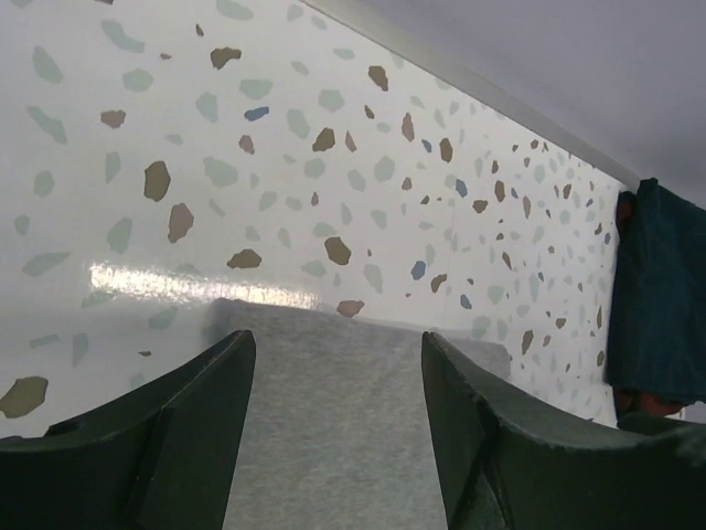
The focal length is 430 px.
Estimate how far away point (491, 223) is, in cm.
36.7
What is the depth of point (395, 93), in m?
0.308
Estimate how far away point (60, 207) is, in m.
0.192
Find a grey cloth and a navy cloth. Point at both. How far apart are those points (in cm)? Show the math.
Grey cloth: pixel (337, 453), depth ≈ 27.3 cm
Navy cloth: pixel (655, 356), depth ≈ 49.1 cm
Gap across the image ≈ 35.6 cm
Depth gap = 49.1 - 27.3 = 21.8 cm
Distance = √(gap across the image² + depth gap²) = √(35.6² + 21.8²) = 41.7 cm
